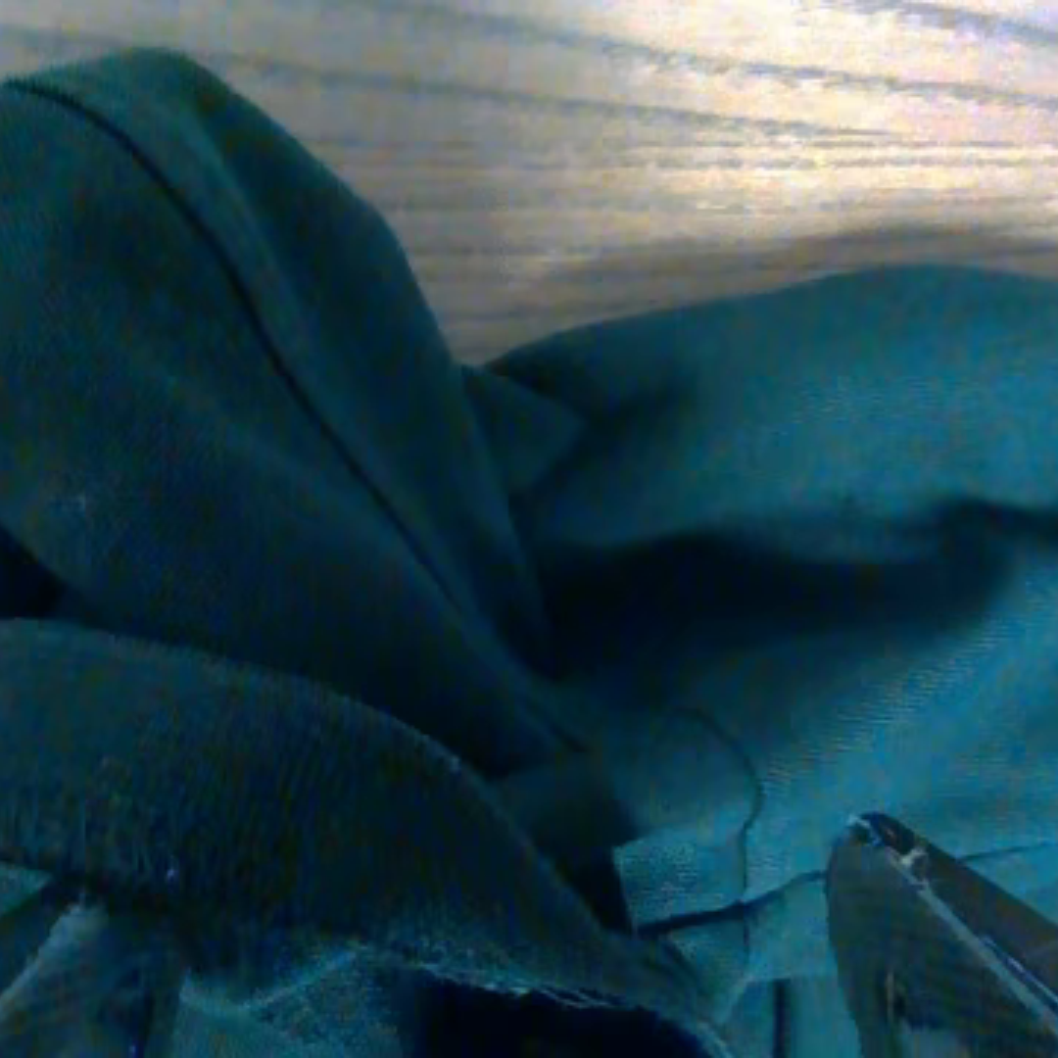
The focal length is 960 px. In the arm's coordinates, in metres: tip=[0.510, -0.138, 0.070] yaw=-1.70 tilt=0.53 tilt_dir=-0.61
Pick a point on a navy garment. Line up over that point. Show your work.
Navy garment: pixel (295, 627)
Where the gripper would land: (399, 725)
Gap right in the picture ≈ -0.020 m
Gap up in the picture ≈ 0.022 m
Picture right, in the arm's axes = (cos(yaw), sin(yaw)) = (cos(-1.70), sin(-1.70)) = (-0.129, -0.992)
Picture up, in the arm's axes = (-sin(yaw), cos(yaw)) = (0.992, -0.129)
Move = gap right × picture right + gap up × picture up = -0.020 × (-0.129, -0.992) + 0.022 × (0.992, -0.129) = (0.024, 0.017) m
New position = tip + move = (0.510, -0.138) + (0.024, 0.017) = (0.534, -0.121) m
Distance to move = √(0.024² + 0.017²) = 0.029 m
Lined up already (within 0.02 m)? 0.029 ≥ 0.02, so no
